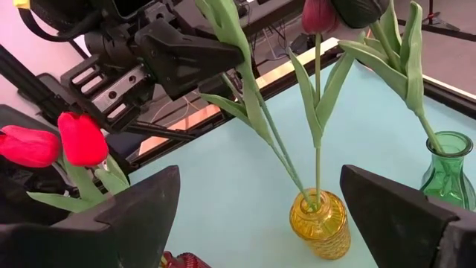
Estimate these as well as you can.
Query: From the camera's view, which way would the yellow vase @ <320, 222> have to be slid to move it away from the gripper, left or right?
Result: Right.
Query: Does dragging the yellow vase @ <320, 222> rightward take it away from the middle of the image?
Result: Yes.
